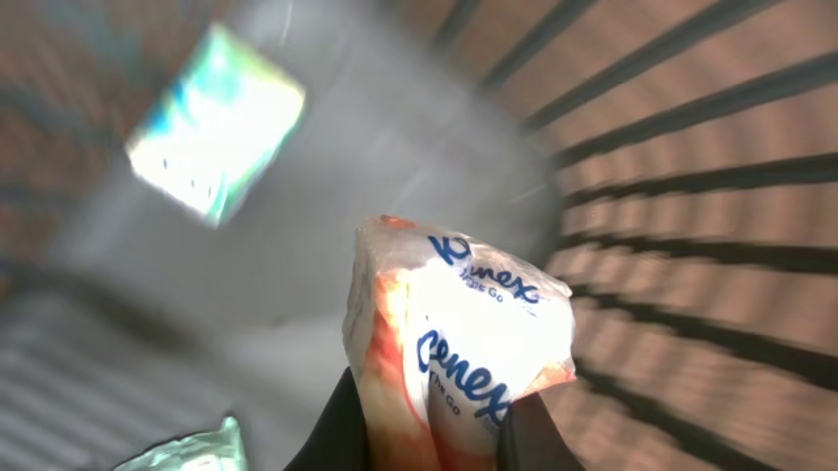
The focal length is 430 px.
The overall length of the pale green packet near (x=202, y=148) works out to 0.097 meters.
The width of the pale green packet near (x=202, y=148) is 0.063 meters.
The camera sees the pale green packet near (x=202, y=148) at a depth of 0.218 meters.
